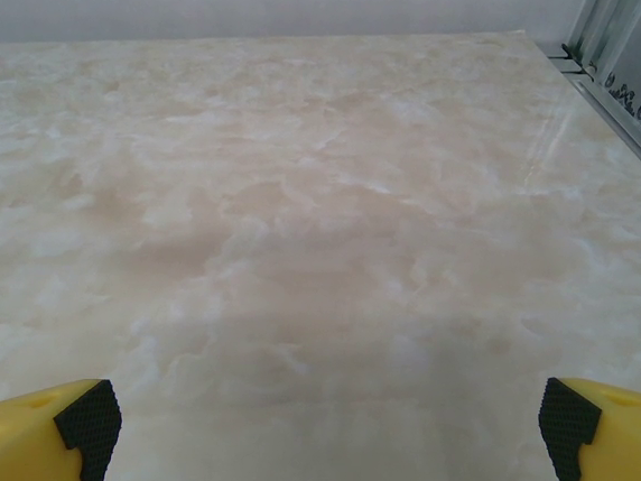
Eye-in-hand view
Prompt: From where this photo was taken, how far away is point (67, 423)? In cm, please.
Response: 7.9cm, roughly.

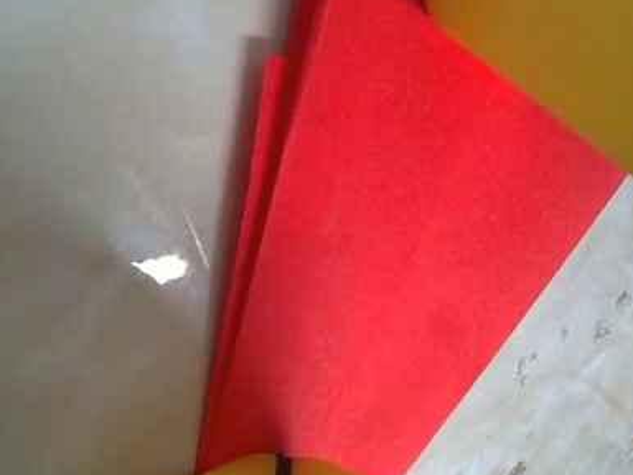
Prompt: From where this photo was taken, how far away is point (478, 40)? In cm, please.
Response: 7.3cm, roughly.

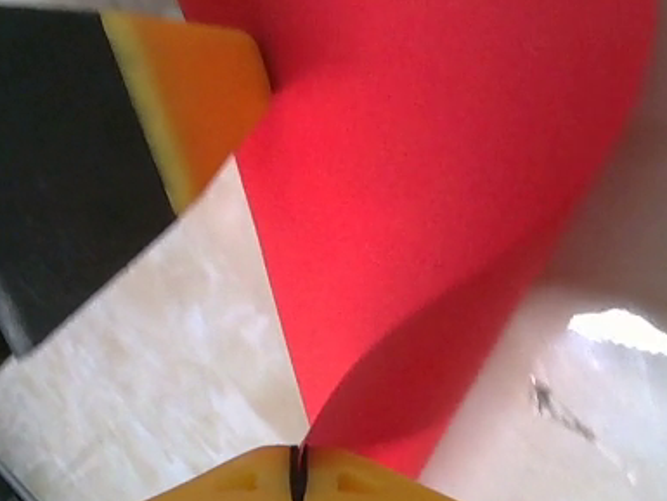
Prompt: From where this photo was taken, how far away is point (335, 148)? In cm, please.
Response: 13.1cm, roughly.

